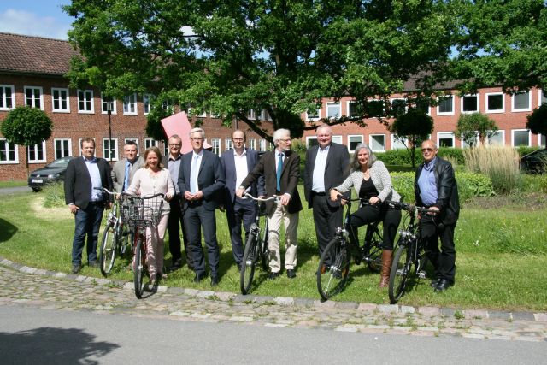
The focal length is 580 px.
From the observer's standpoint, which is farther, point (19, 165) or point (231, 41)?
point (19, 165)

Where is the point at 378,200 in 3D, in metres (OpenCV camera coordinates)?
(1.27, 0.22, 7.05)

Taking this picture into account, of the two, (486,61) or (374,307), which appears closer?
(374,307)

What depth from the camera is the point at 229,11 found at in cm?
2425

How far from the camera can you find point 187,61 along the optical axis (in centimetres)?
2569

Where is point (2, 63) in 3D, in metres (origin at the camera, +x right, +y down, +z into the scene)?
(-17.86, -7.85, 38.38)

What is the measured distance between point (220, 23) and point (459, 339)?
19.9 metres

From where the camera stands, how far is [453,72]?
2712 cm

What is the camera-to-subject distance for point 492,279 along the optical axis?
764cm

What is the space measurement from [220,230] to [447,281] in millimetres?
5349

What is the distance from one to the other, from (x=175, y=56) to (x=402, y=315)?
2153cm

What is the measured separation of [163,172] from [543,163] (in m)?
13.2

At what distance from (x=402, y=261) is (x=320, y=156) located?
177cm

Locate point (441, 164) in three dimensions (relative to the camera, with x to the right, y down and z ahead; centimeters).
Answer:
(203, -22, 702)

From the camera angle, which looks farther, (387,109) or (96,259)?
(387,109)

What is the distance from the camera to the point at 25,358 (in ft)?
16.0

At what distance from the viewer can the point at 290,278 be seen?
26.5 feet

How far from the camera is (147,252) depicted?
7.84 m

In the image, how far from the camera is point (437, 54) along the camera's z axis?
2520 cm

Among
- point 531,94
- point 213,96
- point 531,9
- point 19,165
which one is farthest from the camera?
point 531,94

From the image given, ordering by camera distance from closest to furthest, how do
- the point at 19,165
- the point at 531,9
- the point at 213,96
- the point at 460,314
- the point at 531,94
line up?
the point at 460,314 → the point at 213,96 → the point at 531,9 → the point at 19,165 → the point at 531,94

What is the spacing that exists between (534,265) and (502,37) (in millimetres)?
21978

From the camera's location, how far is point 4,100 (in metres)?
38.3
